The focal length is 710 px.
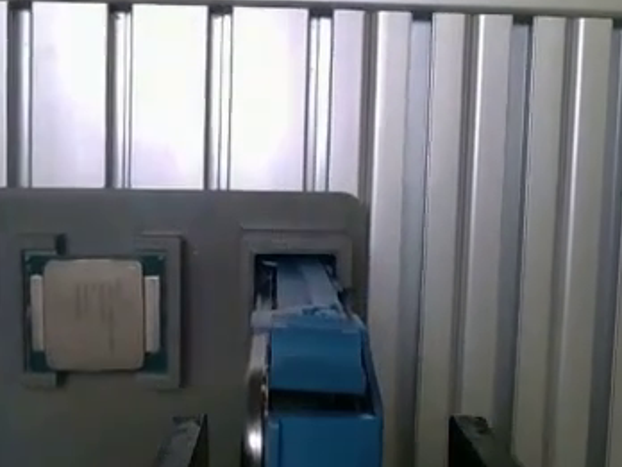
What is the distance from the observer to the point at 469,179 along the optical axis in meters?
0.280

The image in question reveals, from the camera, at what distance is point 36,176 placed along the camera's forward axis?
0.268m

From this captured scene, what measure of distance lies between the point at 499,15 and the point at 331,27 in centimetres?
6.6

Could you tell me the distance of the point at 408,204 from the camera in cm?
28.0

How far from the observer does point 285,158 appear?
27.4 cm

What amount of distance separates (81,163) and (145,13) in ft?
0.205

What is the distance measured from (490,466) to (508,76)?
191mm

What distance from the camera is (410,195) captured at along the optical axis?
28.0 centimetres

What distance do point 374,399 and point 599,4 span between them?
214mm

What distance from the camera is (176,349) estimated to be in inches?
10.25

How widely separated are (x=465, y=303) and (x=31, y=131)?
0.183m

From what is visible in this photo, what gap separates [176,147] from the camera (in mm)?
270

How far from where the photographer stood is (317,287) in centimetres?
18.4

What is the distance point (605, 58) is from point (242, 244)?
15.8 cm

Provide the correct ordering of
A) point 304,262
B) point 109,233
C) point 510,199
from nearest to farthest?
point 304,262
point 109,233
point 510,199

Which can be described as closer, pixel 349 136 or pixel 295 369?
pixel 295 369

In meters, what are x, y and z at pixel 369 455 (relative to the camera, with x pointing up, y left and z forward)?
(-0.039, -0.010, 0.125)

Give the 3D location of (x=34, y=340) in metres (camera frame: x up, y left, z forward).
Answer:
(-0.039, 0.102, 0.255)

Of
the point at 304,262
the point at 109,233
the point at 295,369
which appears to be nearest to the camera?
the point at 295,369

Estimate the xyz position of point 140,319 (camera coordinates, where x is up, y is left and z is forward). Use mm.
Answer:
(-31, 62, 255)

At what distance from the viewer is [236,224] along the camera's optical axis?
26.7cm

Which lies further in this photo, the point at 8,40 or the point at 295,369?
the point at 8,40
